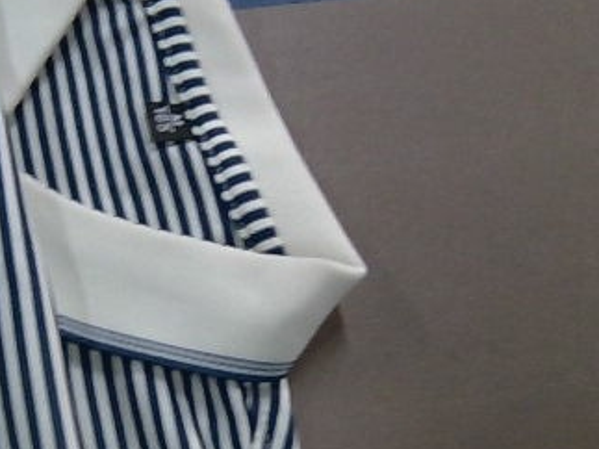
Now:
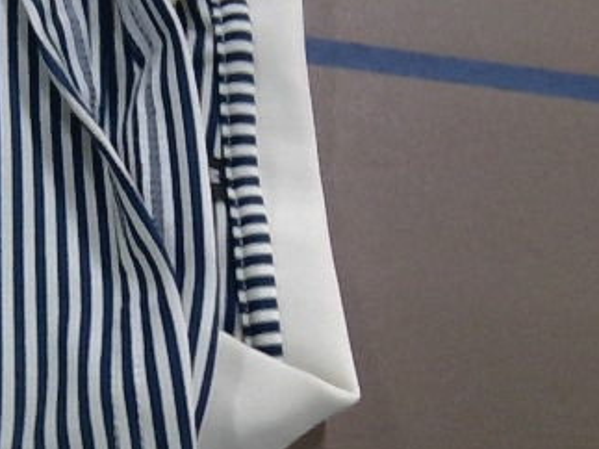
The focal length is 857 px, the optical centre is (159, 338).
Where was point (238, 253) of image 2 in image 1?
[218, 178]
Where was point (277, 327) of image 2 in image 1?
[273, 231]
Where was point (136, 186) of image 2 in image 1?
moved
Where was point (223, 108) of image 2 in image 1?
[167, 61]
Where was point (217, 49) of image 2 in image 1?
[147, 12]
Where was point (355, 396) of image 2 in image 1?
[361, 270]
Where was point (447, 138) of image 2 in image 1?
[372, 43]
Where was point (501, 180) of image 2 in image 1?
[430, 67]
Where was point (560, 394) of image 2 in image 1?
[540, 233]
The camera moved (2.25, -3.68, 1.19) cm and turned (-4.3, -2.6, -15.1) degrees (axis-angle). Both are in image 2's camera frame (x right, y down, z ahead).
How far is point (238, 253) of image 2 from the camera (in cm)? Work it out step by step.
Same point in image 1: (218, 178)
Lens distortion: small
Corrected for the turn = (218, 178) rotated by (4.3, 2.6, 15.1) degrees = (307, 137)
Disparity in y = 137 - 253 = -116 px
Pixels from centre = 137 - 338 = -201 px
Depth = (focal length × move down - pixels from centre × move ahead) / disparity = (857 × (-3.68) - (-201) × 1.19) / (-116) = (-3153.76 - (-239.19)) / (-116) = -2914.57 / (-116) = 25.1 cm
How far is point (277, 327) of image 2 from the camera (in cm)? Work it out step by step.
Same point in image 1: (273, 231)
Lens distortion: small
Corrected for the turn = (273, 231) rotated by (4.3, 2.6, 15.1) degrees = (347, 204)
Disparity in y = 204 - 327 = -123 px
Pixels from centre = 204 - 338 = -134 px
Depth = (focal length × move down - pixels from centre × move ahead) / disparity = (857 × (-3.68) - (-134) × 1.19) / (-123) = (-3153.76 - (-159.46)) / (-123) = -2994.3 / (-123) = 24.3 cm
